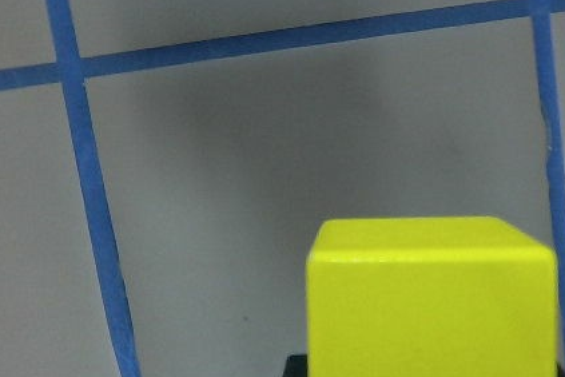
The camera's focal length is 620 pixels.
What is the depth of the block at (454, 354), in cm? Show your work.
True span ≈ 4.9 cm
Endpoints: (308, 357), (555, 353)
Apparent span = √((555 - 308)² + (357 - 353)²) = 247 px
Distance = focal length × true span / apparent span = 620 × 4.9 / 247 = 12.3 cm
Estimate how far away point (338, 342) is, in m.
0.122
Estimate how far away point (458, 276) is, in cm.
12.1
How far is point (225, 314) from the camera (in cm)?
34.2
